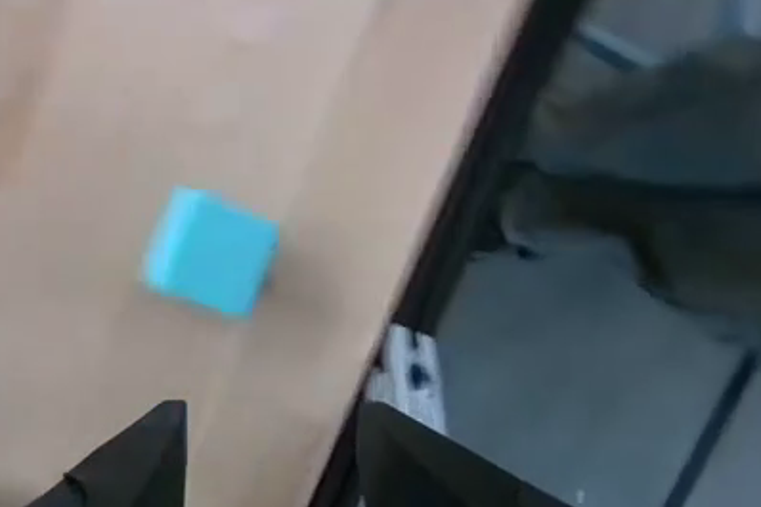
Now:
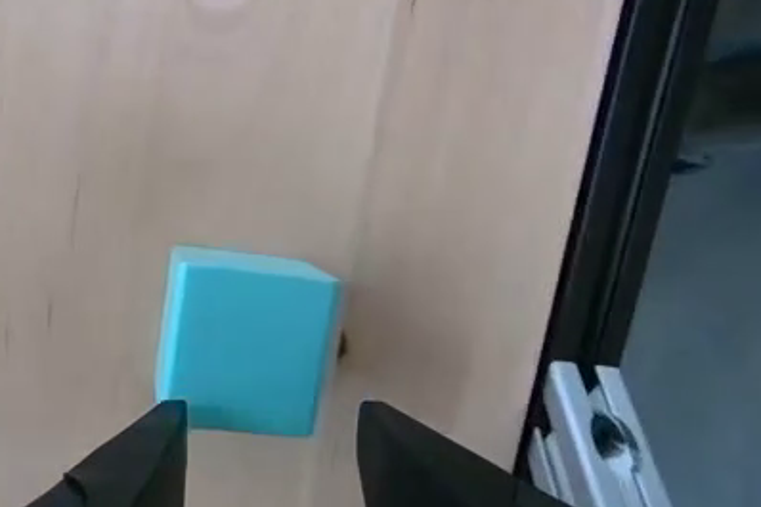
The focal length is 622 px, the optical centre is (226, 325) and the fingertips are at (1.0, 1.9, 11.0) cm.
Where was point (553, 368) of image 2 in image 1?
[394, 328]
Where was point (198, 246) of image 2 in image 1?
[193, 188]
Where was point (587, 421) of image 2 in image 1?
[408, 367]
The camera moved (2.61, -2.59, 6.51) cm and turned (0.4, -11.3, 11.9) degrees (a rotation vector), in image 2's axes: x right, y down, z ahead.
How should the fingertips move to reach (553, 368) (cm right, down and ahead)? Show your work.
In image 1: (394, 328)
Lens distortion: small
Without the rotation = (394, 328) rotated by (-0.4, 11.3, -11.9) degrees = (531, 282)
Parallax in y = 282 - 368 = -86 px
Pixels from centre = 282 - 325 = -43 px
Depth = (focal length * move down - pixels from centre * move ahead) / parallax = (622 * (-2.59) - (-43) * 6.51) / (-86) = (-1610.98 - (-279.93)) / (-86) = -1331.05 / (-86) = 15.5 cm
Right of the camera = (x - centre x) * depth / focal length = (553 - 226) * 15.5 / 622 = 8.1 cm
Down from the camera = (y - centre y) * depth / focal length = (368 - 325) * 15.5 / 622 = 1.1 cm
Offset = (right, down, depth) - fingertips = (8.1, 1.1, 15.5) - (1.0, 1.9, 11.0) = (7.1, -0.8, 4.5) cm
If I closed now, would that point be between the fingertips? no
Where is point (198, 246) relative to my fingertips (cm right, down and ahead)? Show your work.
In image 1: (193, 188)
Lens distortion: small
Without the rotation = (193, 188) rotated by (-0.4, 11.3, -11.9) degrees = (288, 189)
Parallax in x = 288 - 198 = 90 px
Pixels from centre = 288 - 226 = 62 px
Depth = (focal length * move right - pixels from centre * move ahead) / parallax = (622 * 2.61 - 62 * 6.51) / 90 = (1623.42 - 403.62) / 90 = 1219.8 / 90 = 13.6 cm
Right of the camera = (x - centre x) * depth / focal length = (198 - 226) * 13.6 / 622 = -0.6 cm
Down from the camera = (y - centre y) * depth / focal length = (246 - 325) * 13.6 / 622 = -1.7 cm
Offset = (right, down, depth) - fingertips = (-0.6, -1.7, 13.6) - (1.0, 1.9, 11.0) = (-1.6, -3.6, 2.6) cm
If I closed now, would that point be between the fingertips? no
